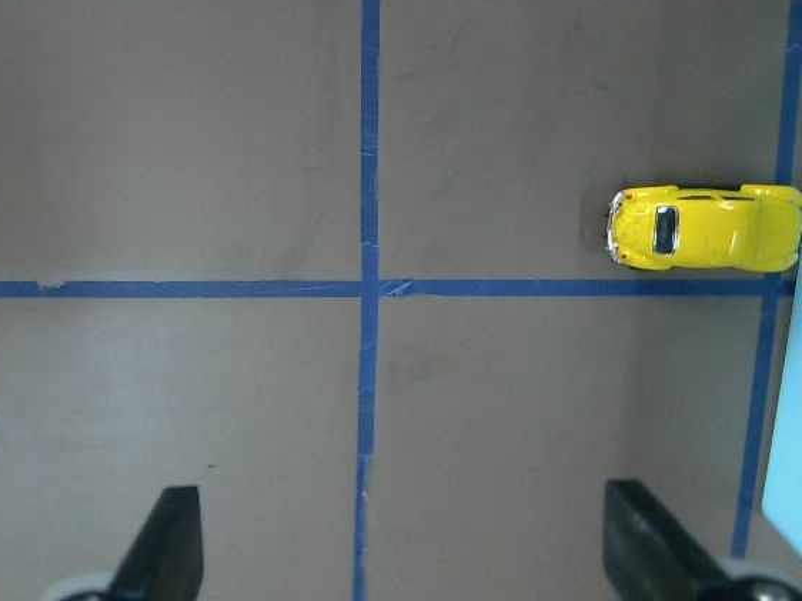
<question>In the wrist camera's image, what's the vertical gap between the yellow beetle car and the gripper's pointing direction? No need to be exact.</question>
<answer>Move 0.06 meters up.</answer>
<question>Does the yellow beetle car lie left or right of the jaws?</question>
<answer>From what I can see, right.</answer>
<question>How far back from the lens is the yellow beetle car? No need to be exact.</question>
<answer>0.35 meters or so.</answer>
